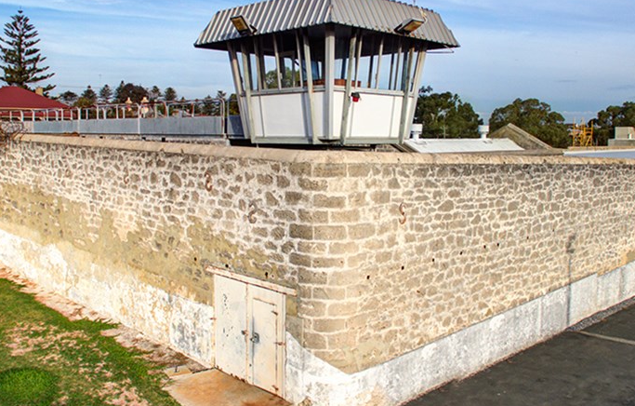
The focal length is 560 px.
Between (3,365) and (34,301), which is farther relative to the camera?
(34,301)

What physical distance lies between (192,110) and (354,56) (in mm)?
7126

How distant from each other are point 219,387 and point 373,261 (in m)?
3.09

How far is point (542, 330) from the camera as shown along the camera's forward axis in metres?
11.6

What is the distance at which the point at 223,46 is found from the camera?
11.8 m

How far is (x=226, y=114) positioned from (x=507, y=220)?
24.8 feet

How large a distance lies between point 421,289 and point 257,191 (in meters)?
2.97

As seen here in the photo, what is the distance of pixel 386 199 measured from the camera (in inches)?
315

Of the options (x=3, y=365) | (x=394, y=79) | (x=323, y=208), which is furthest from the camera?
(x=394, y=79)

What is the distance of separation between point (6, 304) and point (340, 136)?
834 centimetres

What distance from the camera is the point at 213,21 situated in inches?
461

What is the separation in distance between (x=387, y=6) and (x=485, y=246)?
4812 millimetres

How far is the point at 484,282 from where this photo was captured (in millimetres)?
9998

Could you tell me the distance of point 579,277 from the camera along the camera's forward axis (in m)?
12.7

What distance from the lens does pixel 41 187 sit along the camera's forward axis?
1378cm

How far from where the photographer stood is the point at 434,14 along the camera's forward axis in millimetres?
11554

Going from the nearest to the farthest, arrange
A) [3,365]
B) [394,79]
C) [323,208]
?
[323,208] < [3,365] < [394,79]

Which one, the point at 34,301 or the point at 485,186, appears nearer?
the point at 485,186

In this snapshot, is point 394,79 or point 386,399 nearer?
point 386,399

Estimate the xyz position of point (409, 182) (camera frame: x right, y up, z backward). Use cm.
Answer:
(136, 31, -830)

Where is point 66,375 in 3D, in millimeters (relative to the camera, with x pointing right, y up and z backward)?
(-3955, -2714, -9135)

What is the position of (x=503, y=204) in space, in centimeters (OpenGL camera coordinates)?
(337, -2, -1013)

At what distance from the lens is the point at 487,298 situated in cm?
1010
